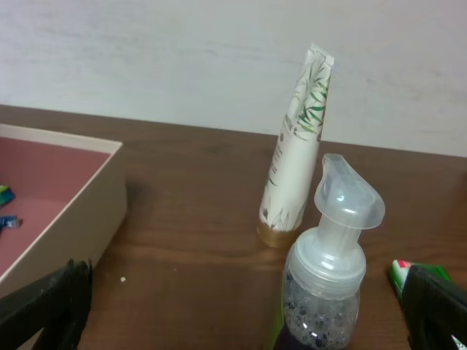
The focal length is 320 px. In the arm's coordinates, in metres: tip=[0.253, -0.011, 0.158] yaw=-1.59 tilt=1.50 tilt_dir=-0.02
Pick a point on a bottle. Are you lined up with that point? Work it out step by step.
Bottle: at (325, 262)
Spot straight below the gripper: below the picture
Gap right in the picture ≈ 0.046 m
Gap up in the picture ≈ 0.057 m
Picture right, in the arm's axes = (cos(yaw), sin(yaw)) = (cos(-1.59), sin(-1.59)) = (-0.019, -1.000)
Picture up, in the arm's axes = (-sin(yaw), cos(yaw)) = (1.000, -0.019)
Move = gap right · picture right + gap up · picture up = 0.046 · (-0.019, -1.000) + 0.057 · (1.000, -0.019) = (0.056, -0.047) m
Goal = tip + move = (0.253, -0.011) + (0.056, -0.047) = (0.309, -0.058) m
Length of the move = √(0.056² + (-0.047)²) = 0.073 m
Lined up (within 0.02 m)? 0.073 ≥ 0.02, so no
